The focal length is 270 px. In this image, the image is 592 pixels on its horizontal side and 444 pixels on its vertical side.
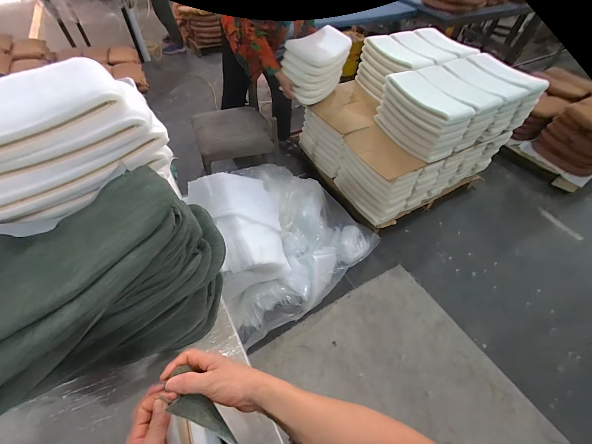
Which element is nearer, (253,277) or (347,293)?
(253,277)

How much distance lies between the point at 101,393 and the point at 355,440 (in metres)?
0.512

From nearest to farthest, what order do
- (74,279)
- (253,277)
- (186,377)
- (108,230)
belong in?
(186,377)
(74,279)
(108,230)
(253,277)

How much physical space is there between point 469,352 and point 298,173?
1.564m

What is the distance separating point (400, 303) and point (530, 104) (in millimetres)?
1285

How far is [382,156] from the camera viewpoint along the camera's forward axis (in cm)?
142.0

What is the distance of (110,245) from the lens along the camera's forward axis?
47.5cm

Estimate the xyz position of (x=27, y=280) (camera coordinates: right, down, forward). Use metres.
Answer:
(-0.475, 0.104, 0.470)

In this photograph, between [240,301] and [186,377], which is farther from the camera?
[240,301]

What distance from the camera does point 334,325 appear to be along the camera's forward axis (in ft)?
4.443

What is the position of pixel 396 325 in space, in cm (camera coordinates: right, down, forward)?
(52.1, 53.6, 137.6)

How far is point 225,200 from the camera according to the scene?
127.5cm

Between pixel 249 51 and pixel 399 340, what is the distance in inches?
69.90

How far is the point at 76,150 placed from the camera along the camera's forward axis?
22.50 inches

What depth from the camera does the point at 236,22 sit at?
1.430m

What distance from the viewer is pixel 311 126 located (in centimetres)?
179.6

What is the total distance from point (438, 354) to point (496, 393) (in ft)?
0.892

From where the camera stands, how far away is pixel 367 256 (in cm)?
159.4

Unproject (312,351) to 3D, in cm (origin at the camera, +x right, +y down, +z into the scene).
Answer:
(8.2, 63.2, 129.7)

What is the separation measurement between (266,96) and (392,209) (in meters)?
1.853

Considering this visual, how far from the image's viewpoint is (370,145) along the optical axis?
4.785ft

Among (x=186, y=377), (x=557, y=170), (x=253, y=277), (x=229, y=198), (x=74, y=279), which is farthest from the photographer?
(x=557, y=170)

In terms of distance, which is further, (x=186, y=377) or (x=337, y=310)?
(x=337, y=310)
